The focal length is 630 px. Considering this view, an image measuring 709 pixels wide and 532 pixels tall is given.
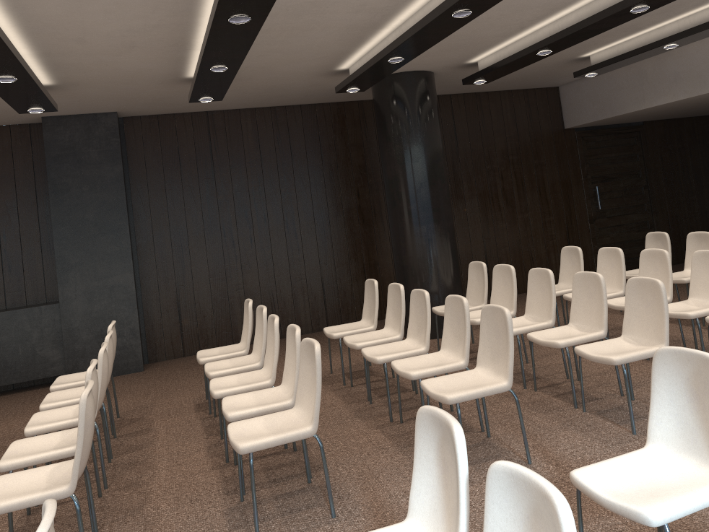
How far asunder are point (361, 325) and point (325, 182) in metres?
2.97

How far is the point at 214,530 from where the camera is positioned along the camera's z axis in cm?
367

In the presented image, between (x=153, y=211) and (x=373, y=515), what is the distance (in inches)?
223

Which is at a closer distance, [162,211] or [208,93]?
[208,93]

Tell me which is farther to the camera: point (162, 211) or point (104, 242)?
point (162, 211)

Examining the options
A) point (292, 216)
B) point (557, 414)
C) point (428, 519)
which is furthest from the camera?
point (292, 216)

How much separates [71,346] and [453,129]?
5.92 m

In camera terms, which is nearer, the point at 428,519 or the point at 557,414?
the point at 428,519

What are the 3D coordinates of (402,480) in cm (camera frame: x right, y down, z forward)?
(28, 125, 398)

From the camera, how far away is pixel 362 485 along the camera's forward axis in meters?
3.98

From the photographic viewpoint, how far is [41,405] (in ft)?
16.0

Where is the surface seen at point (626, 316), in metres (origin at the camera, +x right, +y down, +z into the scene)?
(1.96, 0.36, 4.65)

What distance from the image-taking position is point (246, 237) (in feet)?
28.0

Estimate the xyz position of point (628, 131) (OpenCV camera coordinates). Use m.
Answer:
(4.58, -2.24, 10.35)

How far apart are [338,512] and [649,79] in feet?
23.2

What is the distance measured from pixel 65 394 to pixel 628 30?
21.1 feet

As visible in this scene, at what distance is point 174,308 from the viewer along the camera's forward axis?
8309mm

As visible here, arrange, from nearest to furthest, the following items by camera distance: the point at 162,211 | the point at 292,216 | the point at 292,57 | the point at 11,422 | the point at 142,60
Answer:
the point at 142,60
the point at 292,57
the point at 11,422
the point at 162,211
the point at 292,216

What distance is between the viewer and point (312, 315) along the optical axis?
8.86 metres

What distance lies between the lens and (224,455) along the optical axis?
477 cm

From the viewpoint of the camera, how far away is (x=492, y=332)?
13.9 ft

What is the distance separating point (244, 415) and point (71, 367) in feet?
14.4

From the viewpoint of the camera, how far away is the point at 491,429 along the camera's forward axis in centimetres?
459
